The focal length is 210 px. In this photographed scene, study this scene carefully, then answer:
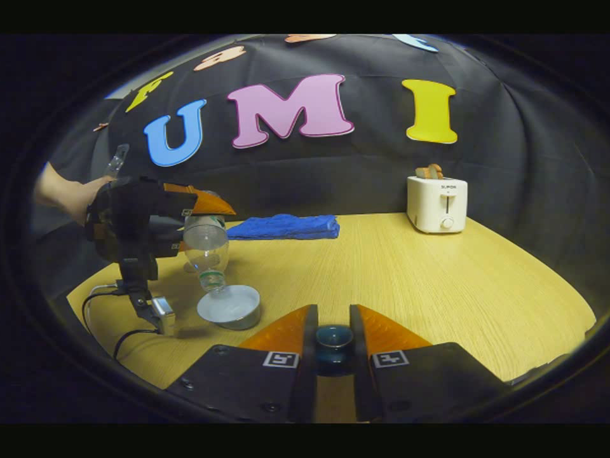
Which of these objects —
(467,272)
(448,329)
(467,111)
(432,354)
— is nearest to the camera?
(432,354)

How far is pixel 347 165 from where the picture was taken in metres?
0.618

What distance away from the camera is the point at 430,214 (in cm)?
44.4

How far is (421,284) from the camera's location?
0.276 m

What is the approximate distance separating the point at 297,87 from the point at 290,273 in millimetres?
647

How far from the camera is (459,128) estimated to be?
46.5 cm

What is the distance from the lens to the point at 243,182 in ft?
2.234

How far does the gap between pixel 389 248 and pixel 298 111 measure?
1.770ft

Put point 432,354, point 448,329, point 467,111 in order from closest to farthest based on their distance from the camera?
point 432,354 < point 448,329 < point 467,111

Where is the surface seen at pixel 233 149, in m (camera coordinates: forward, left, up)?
(0.620, 0.254, 0.308)

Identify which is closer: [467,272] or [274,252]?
[467,272]

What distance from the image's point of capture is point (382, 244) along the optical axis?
455 mm

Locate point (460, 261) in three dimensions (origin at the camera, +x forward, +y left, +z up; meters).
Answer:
(0.313, -0.307, -0.072)

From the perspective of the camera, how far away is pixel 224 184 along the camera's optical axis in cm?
68.8

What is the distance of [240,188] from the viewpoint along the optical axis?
69.2 cm

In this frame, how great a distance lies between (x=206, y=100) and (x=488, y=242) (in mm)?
1053

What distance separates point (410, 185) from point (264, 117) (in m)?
0.538

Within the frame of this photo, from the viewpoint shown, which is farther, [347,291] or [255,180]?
[255,180]

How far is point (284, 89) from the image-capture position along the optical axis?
529mm

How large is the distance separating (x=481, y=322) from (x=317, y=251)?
375 mm

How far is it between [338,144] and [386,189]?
238 mm

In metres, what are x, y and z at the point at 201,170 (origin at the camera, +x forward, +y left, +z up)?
(0.662, 0.396, 0.247)
